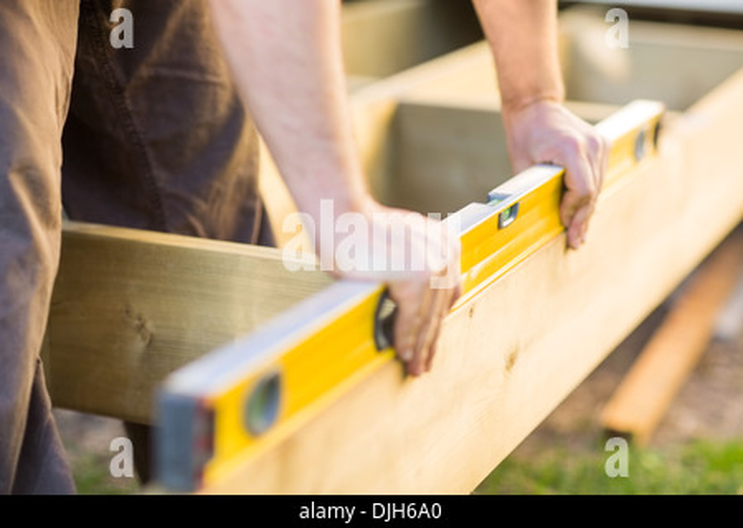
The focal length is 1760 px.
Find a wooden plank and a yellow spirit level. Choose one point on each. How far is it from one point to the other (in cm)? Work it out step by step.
Wooden plank: at (154, 312), depth ≈ 176.8 cm
Yellow spirit level: at (354, 324), depth ≈ 137.9 cm
Offset across the image ≈ 20.5 cm
Depth offset = 176.8 - 137.9 = 38.9 cm
Total distance = sqrt(offset across the image^2 + depth offset^2) = sqrt(20.5^2 + 38.9^2) = 44.0 cm
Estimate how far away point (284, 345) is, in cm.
128.8
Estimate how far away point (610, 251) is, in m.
1.956
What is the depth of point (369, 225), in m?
1.425
